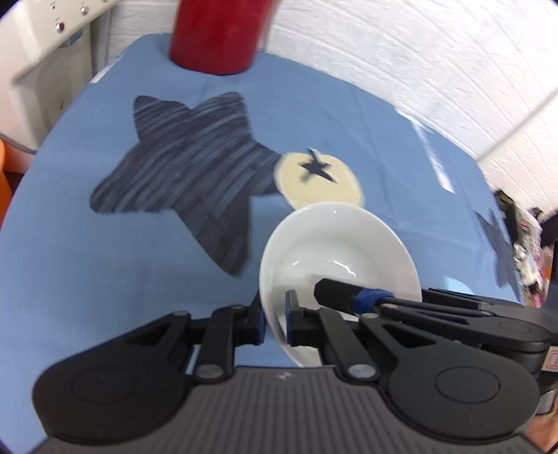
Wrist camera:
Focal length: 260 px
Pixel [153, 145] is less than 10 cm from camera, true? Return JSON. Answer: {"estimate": false}
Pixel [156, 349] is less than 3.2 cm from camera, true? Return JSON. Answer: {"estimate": false}
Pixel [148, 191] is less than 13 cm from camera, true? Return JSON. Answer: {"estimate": false}
